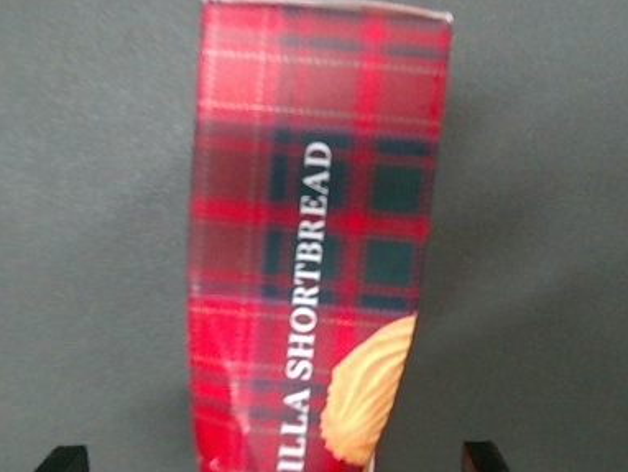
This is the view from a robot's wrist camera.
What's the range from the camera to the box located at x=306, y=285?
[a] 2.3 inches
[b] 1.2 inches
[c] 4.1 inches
[c]
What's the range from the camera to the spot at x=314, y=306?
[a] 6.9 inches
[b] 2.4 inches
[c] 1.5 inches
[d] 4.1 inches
[d]
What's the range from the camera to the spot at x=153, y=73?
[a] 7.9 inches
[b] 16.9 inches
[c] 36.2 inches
[a]
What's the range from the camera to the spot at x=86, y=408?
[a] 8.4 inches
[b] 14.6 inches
[a]
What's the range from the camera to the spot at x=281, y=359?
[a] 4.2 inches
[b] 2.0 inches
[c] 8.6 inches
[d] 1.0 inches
[a]
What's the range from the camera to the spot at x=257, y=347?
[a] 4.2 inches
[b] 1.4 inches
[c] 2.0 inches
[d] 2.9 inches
[a]
